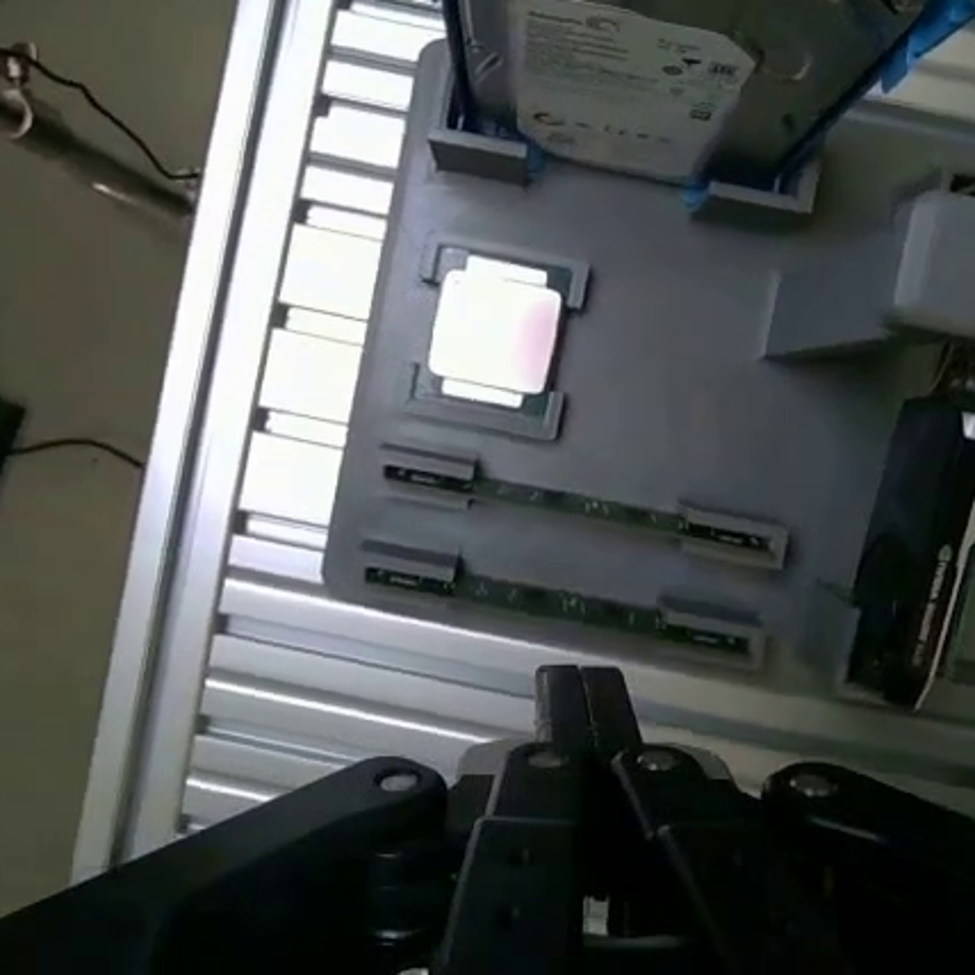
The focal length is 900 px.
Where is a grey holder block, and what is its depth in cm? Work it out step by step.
Pixel: (953, 269)
Edges: (900, 205), (909, 335)
Apparent span = √((909 - 900)² + (335 - 205)²) = 130 px
Real span ≈ 2.9 cm
Depth = focal length × real span / apparent span = 900 × 2.9 / 130 = 20.1 cm
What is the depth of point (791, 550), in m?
0.33
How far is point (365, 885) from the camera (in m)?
0.10
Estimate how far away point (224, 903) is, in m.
0.08
